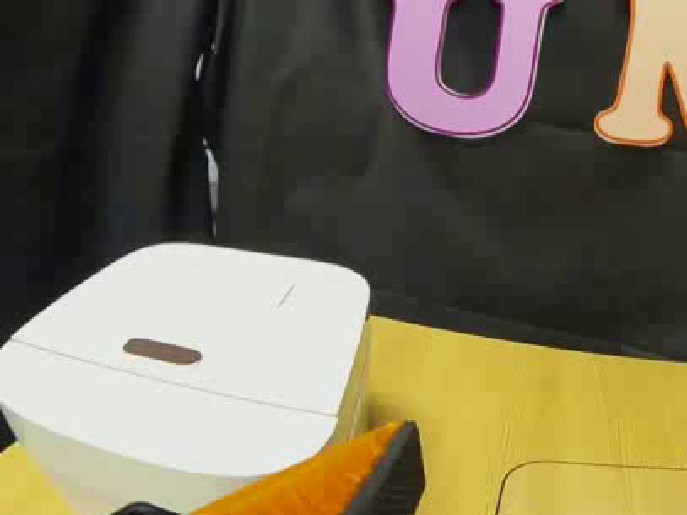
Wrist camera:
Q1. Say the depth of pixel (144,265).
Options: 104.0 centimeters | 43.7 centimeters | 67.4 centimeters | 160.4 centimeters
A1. 43.7 centimeters

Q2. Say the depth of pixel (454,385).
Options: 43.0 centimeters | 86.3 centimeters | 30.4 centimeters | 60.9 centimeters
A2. 60.9 centimeters

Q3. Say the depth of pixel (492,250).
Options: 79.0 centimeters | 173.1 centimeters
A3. 79.0 centimeters

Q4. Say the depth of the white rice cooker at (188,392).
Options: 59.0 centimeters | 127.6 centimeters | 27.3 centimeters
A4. 27.3 centimeters

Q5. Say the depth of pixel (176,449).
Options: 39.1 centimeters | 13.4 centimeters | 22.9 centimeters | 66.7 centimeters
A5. 22.9 centimeters

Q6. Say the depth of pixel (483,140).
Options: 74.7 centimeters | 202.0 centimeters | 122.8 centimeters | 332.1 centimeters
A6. 74.7 centimeters

